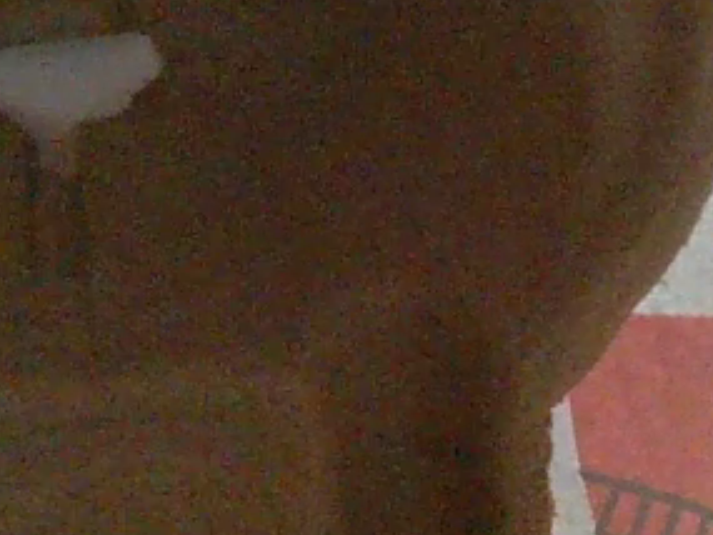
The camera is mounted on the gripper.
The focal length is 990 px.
Q1. Distance from camera to the spot at pixel column 236, row 98: does it exceed 240 millimetres?
A1. no

Q2. Find the depth of the spot at pixel column 61, row 193. Roughly is fine.
A2. ~103 millimetres

Q3. Estimate how far from the lens the brown pulp cup carrier at column 256, row 193 is. Roughly is fine.
A3. ~103 millimetres

Q4. How far into the scene is the spot at pixel column 519, row 431, counting from the camera? Roughly is fine.
A4. ~89 millimetres

Q5. Could you tell me how far apart the brown pulp cup carrier at column 256, row 193 and the spot at pixel column 161, row 478 really are? Roughly is fine.
A5. ~32 millimetres

Q6. Estimate depth: the spot at pixel column 148, row 133. Roughly is fine.
A6. ~107 millimetres

Q7. Tell me the distance from the viewpoint to the spot at pixel column 161, row 478. Roughly is fine.
A7. ~87 millimetres

Q8. If you stretched a string from the spot at pixel column 181, row 111 straight to the spot at pixel column 519, row 431, how long would it be? Roughly is fine.
A8. ~50 millimetres

